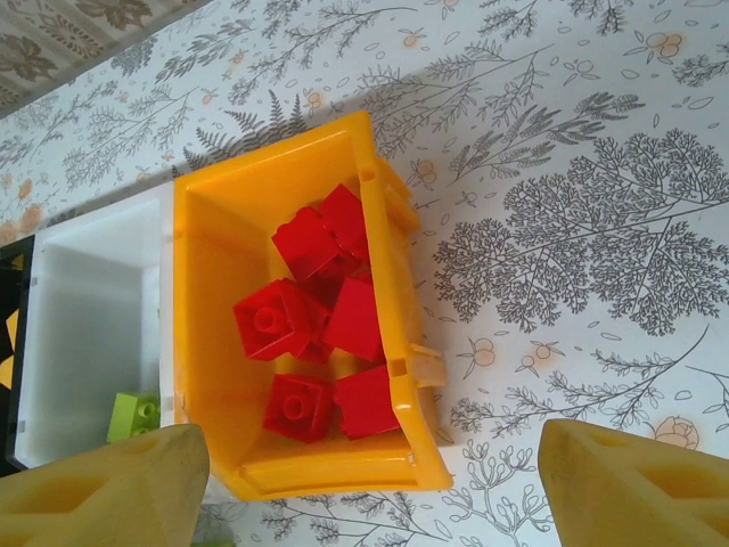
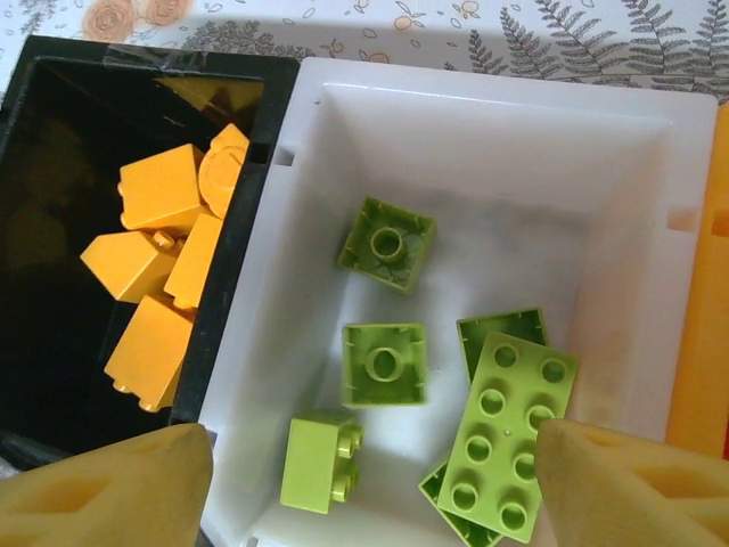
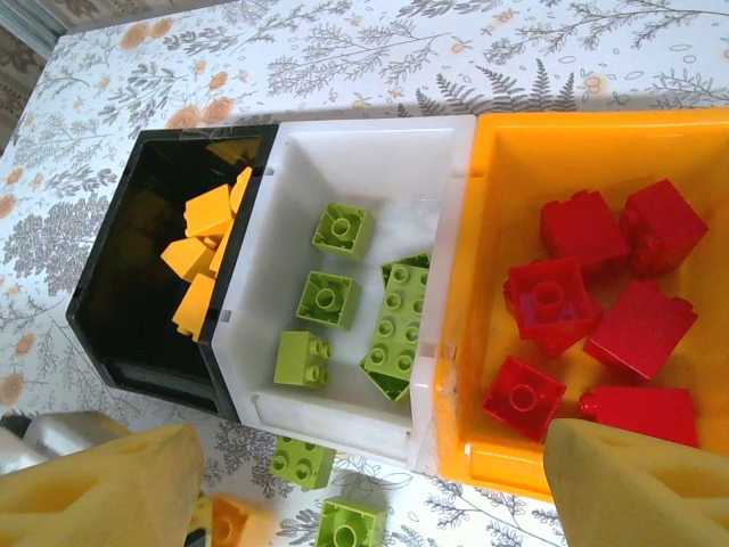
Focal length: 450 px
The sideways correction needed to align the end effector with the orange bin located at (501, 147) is 69 mm right.
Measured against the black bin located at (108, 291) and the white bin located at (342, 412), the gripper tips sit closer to the white bin.
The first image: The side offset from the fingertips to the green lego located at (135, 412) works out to 151 mm left.
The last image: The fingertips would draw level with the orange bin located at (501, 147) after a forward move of 164 mm.
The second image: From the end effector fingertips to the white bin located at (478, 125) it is 99 mm.
